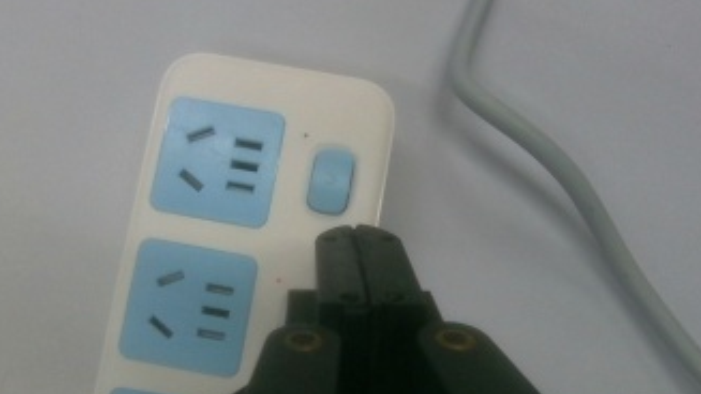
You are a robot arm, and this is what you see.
### If I'm looking into the lens and want the blue switch button at pixel <333, 180> moved next to the power strip, do I move it to my right or left?
right

### Which side of the frame, left or right, is free of the power strip?
right

### Which side of the photo, bottom or top, should a crop start from so that the blue switch button at pixel <333, 180> disappears before the power strip?
top

